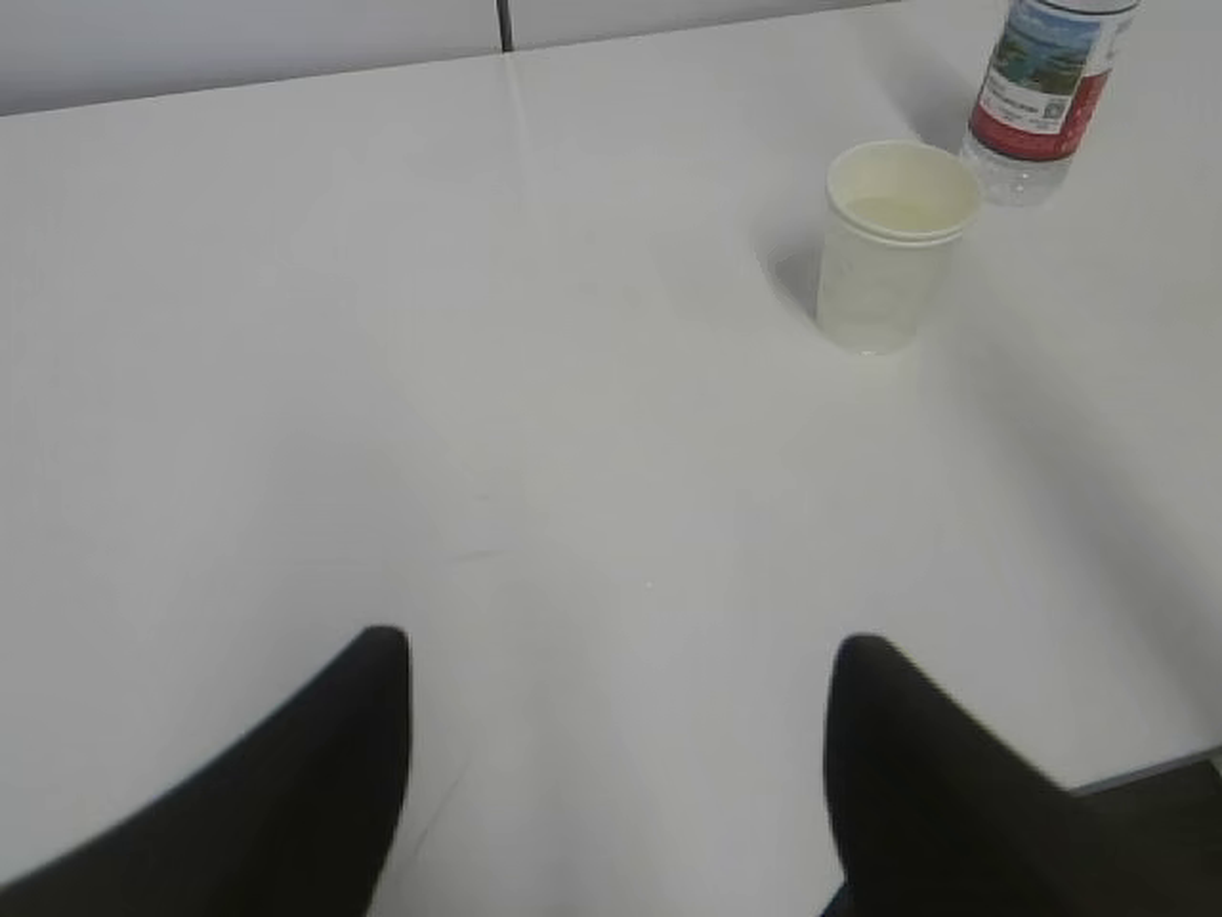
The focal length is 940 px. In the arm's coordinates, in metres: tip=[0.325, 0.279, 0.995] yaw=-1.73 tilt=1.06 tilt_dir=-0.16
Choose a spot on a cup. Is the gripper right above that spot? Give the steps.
Cup: pixel (896, 247)
Spot straight below the gripper: below the image
Offset right in the image ≈ 0.124 m
Offset up in the image ≈ 0.281 m
Image right, in the arm's axes = (cos(yaw), sin(yaw)) = (cos(-1.73), sin(-1.73)) = (-0.159, -0.987)
Image up, in the arm's axes = (-sin(yaw), cos(yaw)) = (0.987, -0.159)
Move = offset right × image right + offset up × image up = 0.124 × (-0.159, -0.987) + 0.281 × (0.987, -0.159) = (0.258, -0.167) m
Target = tip + move = (0.325, 0.279) + (0.258, -0.167) = (0.583, 0.112) m
Distance to move = √(0.258² + (-0.167)²) = 0.307 m
Lined up (within 0.02 m)? 0.307 ≥ 0.02, so no
